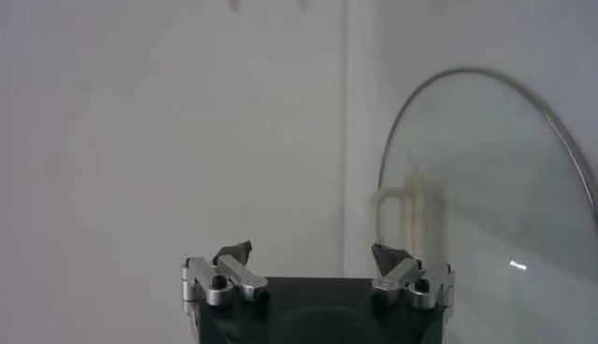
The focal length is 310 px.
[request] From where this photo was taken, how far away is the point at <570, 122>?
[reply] 16.0 centimeters
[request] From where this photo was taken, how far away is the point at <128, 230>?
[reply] 57.1 centimeters
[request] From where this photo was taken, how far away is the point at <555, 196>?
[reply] 16.9 centimeters
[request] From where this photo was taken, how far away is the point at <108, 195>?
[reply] 55.8 centimeters
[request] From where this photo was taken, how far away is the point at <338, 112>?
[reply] 57.8 centimeters
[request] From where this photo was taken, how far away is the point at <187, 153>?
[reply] 56.2 centimeters
